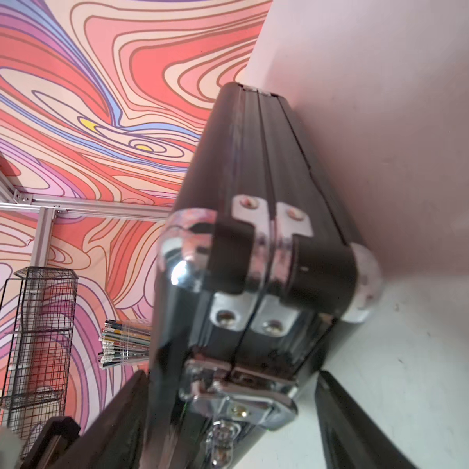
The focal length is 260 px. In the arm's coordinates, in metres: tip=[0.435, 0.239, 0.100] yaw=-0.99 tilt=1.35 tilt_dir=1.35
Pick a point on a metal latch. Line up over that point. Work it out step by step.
Metal latch: at (232, 395)
Spot straight below the gripper: (233, 384)
Offset right in the picture: about 0.009 m
Offset up in the picture: about -0.001 m
Picture right, in the arm's axes = (cos(yaw), sin(yaw)) = (cos(-0.99), sin(-0.99)) = (0.549, -0.836)
Picture up, in the arm's axes = (-sin(yaw), cos(yaw)) = (0.836, 0.549)
Move = offset right * picture right + offset up * picture up = 0.009 * (0.549, -0.836) + (-0.001) * (0.836, 0.549) = (0.004, -0.008) m
Goal = tip + move = (0.435, 0.239) + (0.004, -0.008) = (0.439, 0.231) m
Distance to move = sqrt(0.004^2 + (-0.008)^2) = 0.009 m
Lined up already (within 0.02 m)? 0.009 < 0.02, so yes
